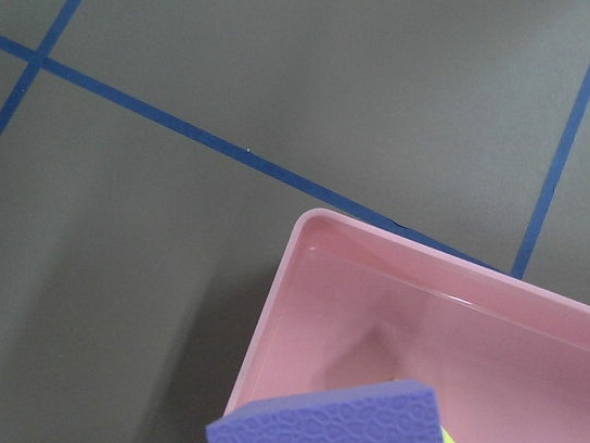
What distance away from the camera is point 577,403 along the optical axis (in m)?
0.37

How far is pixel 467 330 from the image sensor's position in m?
0.38

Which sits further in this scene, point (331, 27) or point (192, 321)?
point (331, 27)

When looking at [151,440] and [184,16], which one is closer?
[151,440]

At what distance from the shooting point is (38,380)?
38.7 centimetres

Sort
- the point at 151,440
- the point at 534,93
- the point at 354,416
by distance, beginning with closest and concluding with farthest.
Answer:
1. the point at 354,416
2. the point at 151,440
3. the point at 534,93

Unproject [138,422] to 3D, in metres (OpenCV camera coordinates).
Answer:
(-0.109, 0.141, 0.380)

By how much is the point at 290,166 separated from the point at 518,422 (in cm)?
25.5

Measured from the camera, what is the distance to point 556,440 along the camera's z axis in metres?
0.37

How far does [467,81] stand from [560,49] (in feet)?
0.28

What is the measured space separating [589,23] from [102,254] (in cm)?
42.8

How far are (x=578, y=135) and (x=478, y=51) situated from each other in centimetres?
10.5

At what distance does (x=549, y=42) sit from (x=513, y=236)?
165mm

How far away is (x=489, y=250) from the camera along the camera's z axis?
39.2cm

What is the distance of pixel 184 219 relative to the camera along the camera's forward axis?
403 mm

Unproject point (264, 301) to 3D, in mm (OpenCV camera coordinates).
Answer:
(-22, 58, 391)

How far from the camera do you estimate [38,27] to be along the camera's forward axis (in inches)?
16.95

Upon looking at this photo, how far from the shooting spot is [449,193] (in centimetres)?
40.0

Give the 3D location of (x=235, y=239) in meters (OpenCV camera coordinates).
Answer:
(-0.043, 0.013, 0.399)

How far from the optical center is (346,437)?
0.13 meters

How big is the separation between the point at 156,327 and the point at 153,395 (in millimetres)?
48

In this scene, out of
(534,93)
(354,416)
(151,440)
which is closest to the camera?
(354,416)

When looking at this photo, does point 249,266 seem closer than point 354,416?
No
